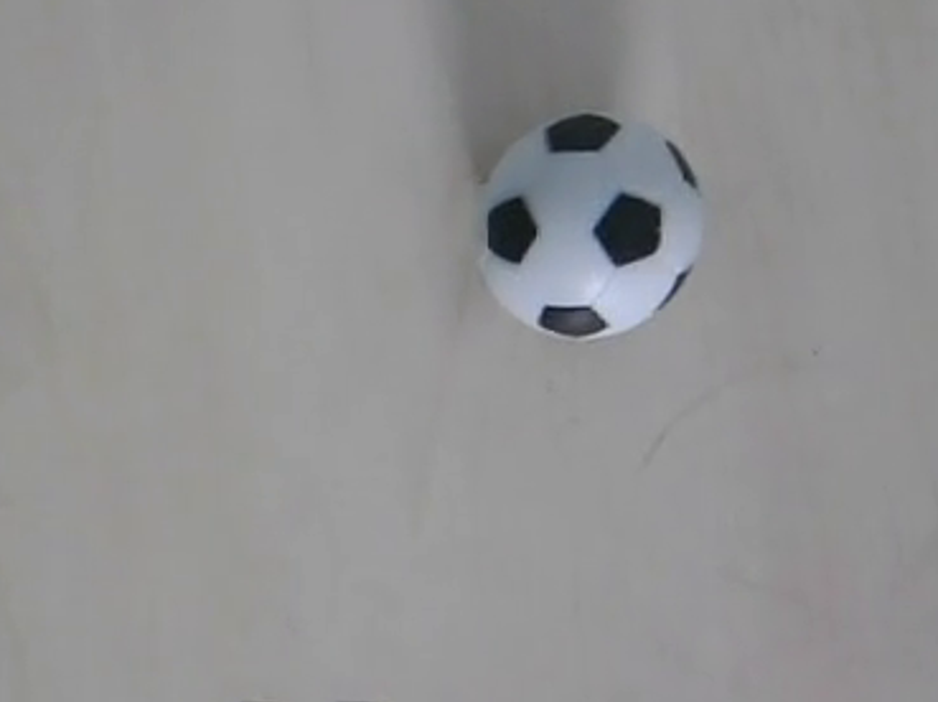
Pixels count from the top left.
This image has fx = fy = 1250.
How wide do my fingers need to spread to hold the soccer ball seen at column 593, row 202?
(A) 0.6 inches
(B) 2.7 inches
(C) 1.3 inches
C
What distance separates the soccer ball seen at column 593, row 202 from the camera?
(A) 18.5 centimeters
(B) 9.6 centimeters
A
